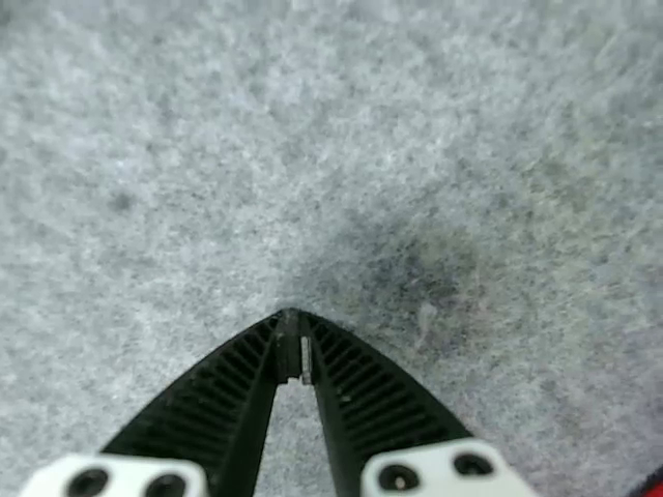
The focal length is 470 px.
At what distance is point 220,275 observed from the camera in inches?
4.59

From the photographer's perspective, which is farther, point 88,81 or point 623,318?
point 623,318

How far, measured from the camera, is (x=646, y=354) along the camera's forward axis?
12.7 centimetres

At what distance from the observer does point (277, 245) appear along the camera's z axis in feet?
0.372

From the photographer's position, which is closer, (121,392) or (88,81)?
(88,81)

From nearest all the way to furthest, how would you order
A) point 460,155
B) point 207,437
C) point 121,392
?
point 207,437
point 460,155
point 121,392

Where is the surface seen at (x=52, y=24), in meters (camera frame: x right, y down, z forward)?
(-0.053, -0.044, 0.094)

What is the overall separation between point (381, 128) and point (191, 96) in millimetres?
41

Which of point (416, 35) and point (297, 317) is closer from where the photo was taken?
point (416, 35)

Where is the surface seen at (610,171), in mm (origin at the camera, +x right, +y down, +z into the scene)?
(65, -16, 105)

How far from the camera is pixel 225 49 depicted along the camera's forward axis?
96mm

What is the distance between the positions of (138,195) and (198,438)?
55mm

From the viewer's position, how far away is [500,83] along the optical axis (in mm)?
98

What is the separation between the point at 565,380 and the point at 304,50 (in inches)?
4.33

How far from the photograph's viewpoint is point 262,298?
0.392 feet

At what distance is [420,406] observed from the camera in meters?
0.090

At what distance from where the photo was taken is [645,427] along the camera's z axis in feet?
0.449

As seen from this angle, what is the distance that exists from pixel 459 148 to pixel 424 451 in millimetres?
62

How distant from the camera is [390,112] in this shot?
100 mm

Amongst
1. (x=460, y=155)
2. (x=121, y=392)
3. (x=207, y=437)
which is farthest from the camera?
(x=121, y=392)

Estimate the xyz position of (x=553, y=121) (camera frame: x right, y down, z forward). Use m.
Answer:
(0.050, -0.026, 0.101)

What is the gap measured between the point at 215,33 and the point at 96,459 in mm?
80

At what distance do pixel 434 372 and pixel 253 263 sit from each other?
58 mm
